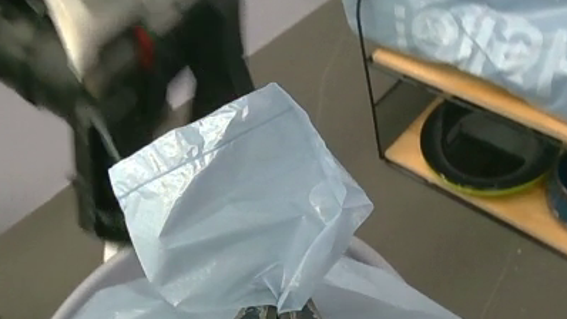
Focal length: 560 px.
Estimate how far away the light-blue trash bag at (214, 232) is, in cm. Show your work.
Physical size ≈ 4.5 cm
Edge pixels: (147, 274), (334, 159)
Apparent size = sqrt((334 - 147)^2 + (274 - 159)^2) = 220 px
Depth = focal length * physical size / apparent size = 560 * 4.5 / 220 = 11.5 cm
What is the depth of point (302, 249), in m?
0.116
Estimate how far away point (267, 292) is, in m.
0.115
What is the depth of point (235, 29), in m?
0.278
